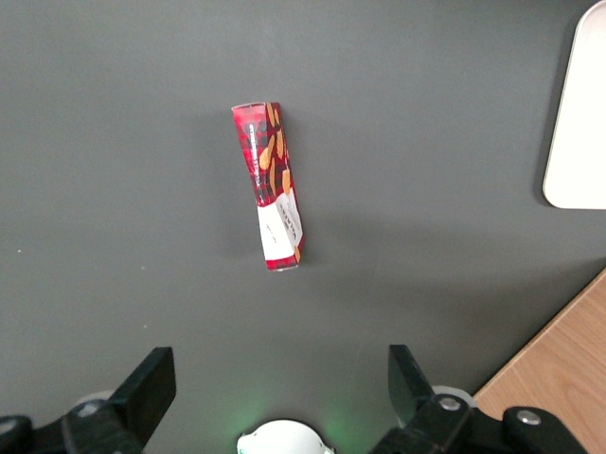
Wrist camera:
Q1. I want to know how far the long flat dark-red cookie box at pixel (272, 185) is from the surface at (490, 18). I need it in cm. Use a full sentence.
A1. A straight line from the long flat dark-red cookie box at pixel (272, 185) to the surface at (490, 18) would be 35.5 centimeters long.

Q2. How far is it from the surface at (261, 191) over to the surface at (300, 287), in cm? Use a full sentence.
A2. As the crow flies, the surface at (261, 191) to the surface at (300, 287) is 21.5 centimeters.

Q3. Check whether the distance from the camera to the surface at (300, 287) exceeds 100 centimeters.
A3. No.

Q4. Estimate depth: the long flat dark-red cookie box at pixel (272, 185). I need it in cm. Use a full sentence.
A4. The distance between the camera and the long flat dark-red cookie box at pixel (272, 185) comes out to 47.1 centimeters.

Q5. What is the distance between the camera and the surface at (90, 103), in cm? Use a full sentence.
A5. Along the camera's viewing axis, the surface at (90, 103) is 53.4 centimeters out.

